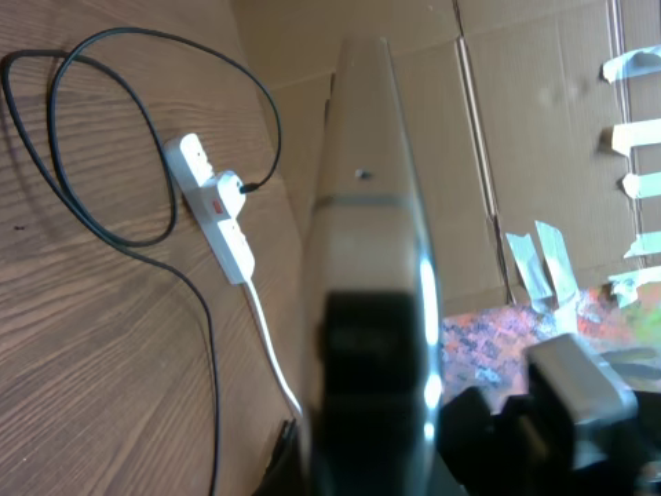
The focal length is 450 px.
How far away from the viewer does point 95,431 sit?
351mm

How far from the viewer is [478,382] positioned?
3.657 feet

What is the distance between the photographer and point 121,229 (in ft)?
1.43

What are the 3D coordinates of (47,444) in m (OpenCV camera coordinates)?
(-0.186, 0.130, 0.310)

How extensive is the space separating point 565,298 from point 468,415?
93.1 centimetres

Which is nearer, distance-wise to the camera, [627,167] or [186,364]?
[186,364]

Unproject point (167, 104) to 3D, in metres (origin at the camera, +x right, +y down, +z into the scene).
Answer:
(-0.203, -0.180, 0.579)

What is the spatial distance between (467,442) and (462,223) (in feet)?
2.67

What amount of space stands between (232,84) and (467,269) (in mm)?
638

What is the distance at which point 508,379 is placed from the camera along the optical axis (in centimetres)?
110.2

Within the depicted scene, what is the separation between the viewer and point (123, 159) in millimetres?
464

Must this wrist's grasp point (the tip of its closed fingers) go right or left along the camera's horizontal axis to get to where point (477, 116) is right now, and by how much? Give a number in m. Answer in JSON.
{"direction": "right", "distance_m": 0.305}

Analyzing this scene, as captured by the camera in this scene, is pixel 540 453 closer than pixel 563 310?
Yes

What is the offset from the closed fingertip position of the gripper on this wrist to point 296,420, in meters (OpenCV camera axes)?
(-0.061, 0.249, 0.644)

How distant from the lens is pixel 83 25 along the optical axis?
1.487ft

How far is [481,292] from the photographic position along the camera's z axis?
3.411ft

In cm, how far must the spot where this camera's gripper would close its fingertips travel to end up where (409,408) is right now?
4.6

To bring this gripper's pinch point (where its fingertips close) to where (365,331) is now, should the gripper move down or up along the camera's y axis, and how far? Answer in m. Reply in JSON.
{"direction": "up", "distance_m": 0.024}

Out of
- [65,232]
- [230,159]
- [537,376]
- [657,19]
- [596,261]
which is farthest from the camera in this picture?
[596,261]

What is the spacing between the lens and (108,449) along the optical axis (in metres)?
0.36

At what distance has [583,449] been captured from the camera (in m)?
0.17

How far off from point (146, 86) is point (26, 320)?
0.32 m

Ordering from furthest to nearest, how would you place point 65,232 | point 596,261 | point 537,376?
point 596,261, point 65,232, point 537,376

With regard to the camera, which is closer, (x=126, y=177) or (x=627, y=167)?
(x=126, y=177)

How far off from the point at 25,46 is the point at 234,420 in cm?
42.9

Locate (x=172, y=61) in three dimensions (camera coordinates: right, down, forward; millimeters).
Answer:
(-210, -251, 620)

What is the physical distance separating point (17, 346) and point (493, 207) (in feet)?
2.94
